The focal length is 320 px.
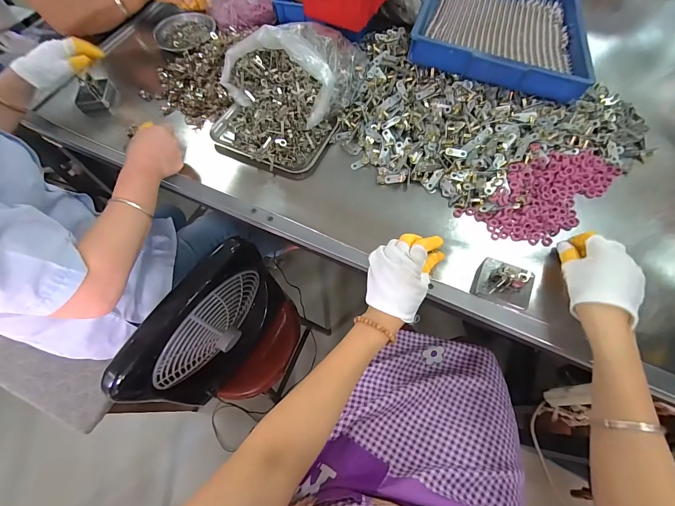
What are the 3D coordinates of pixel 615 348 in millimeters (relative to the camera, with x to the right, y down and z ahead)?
(288, 99, 335)

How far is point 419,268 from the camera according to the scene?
407 millimetres

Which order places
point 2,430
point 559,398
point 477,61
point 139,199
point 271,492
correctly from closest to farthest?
point 271,492 → point 139,199 → point 477,61 → point 559,398 → point 2,430

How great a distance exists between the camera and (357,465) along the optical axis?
43.5 centimetres

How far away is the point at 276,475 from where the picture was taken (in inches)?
12.45

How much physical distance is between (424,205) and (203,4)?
0.689 m

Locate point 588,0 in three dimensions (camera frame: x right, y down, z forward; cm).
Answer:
(62.6, -62.9, 80.7)

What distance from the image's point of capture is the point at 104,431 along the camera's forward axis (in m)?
1.094

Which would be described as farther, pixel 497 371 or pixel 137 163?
pixel 497 371

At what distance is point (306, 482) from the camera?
421 millimetres

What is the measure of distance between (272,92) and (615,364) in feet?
2.101

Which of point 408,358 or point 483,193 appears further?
point 408,358

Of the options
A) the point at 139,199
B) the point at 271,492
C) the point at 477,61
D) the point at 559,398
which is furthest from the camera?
the point at 559,398

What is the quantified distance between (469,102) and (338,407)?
0.504m

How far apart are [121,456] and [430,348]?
3.691 ft

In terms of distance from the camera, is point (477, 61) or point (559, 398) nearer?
point (477, 61)

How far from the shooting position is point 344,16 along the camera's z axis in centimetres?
58.0

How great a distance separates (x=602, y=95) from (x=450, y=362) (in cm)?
52.9

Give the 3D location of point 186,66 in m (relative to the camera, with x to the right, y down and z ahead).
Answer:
(-0.300, -0.371, 0.644)

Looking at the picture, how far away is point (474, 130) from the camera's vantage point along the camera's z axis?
518mm

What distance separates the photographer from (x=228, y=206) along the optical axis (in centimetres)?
51.1

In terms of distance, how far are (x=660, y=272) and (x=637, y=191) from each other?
13.8 centimetres

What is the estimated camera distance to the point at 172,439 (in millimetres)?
1072
